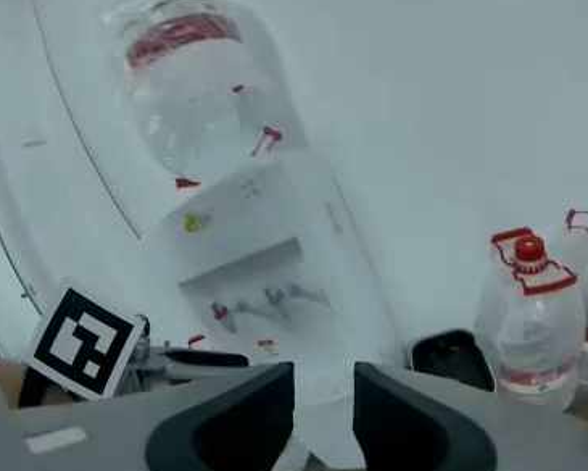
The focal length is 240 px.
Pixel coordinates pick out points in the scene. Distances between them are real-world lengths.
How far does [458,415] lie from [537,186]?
2.255 ft

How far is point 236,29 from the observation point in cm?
35.8

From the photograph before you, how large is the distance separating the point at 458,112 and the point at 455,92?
4.4 cm

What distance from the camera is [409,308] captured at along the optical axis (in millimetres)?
616

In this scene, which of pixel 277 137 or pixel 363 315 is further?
pixel 277 137

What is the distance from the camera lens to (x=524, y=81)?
0.358 m

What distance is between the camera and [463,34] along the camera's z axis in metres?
0.369

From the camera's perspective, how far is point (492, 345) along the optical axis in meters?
0.384

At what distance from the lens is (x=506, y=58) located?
355 mm

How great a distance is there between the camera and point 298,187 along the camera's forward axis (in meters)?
0.297

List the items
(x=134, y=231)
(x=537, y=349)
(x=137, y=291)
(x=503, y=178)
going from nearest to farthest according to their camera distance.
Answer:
(x=537, y=349)
(x=503, y=178)
(x=134, y=231)
(x=137, y=291)

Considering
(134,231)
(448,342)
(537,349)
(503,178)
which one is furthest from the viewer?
(134,231)

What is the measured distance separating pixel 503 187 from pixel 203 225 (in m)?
0.644

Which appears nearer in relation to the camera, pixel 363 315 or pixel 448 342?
pixel 363 315

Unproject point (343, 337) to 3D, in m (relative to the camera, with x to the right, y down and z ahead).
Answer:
(0.080, 0.171, 0.378)

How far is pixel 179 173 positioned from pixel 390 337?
57.4cm

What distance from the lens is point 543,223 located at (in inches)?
17.46

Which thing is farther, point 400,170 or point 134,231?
point 134,231

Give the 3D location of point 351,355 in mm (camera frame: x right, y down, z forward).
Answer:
(97, 210, 386)

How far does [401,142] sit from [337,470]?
38.28 inches

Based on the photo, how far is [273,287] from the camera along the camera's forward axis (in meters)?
0.389

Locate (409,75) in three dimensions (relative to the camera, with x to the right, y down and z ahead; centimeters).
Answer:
(23.9, -35.1, 43.4)

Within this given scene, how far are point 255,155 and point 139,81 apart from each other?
228 millimetres
